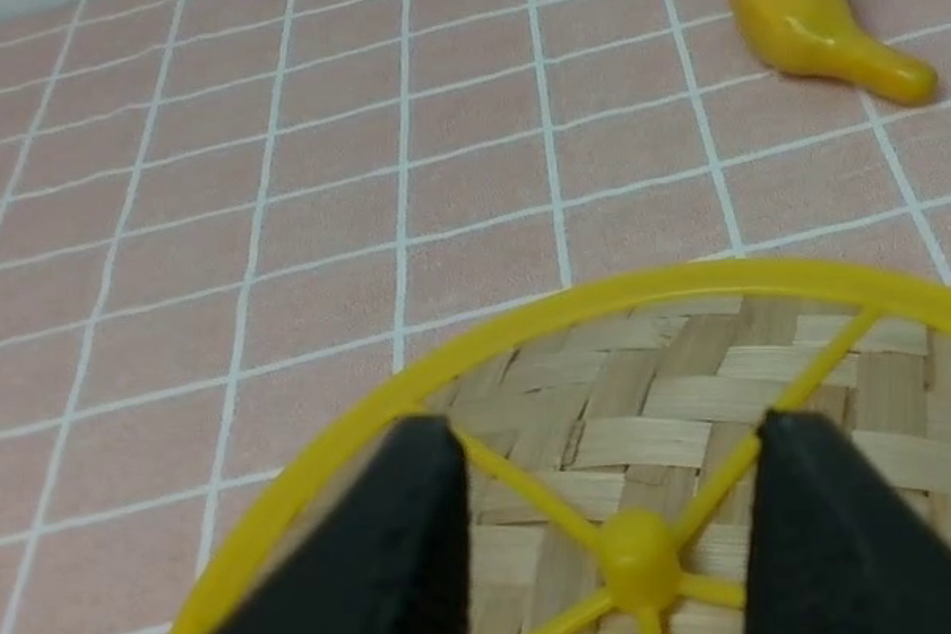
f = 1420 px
Query: How much is the width of the yellow hub seen at (637,543)?
Result: 1.4cm
